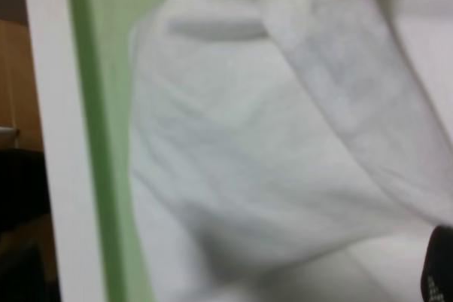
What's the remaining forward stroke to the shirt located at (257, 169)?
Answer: Roughly 11 cm ahead of the tips.
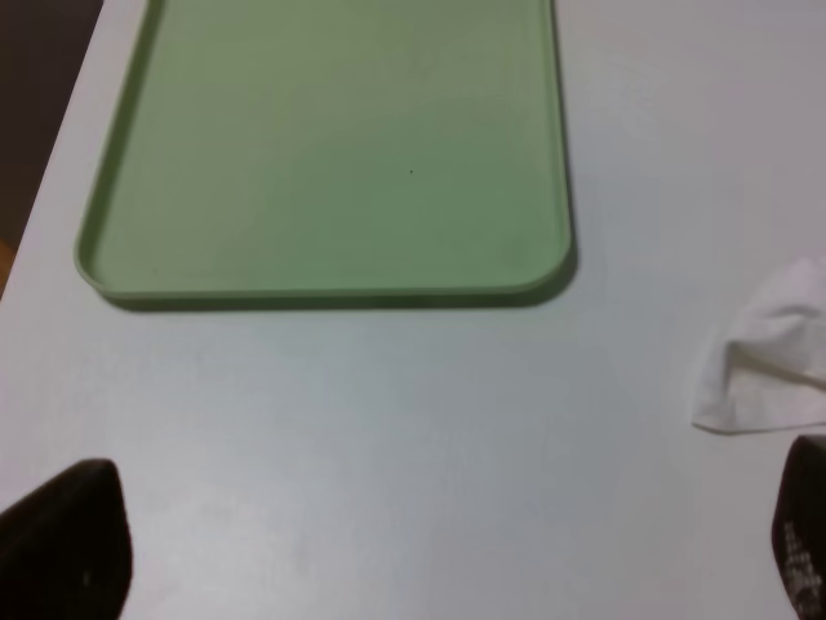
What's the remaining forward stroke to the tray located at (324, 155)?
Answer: Roughly 32 cm ahead of the tips.
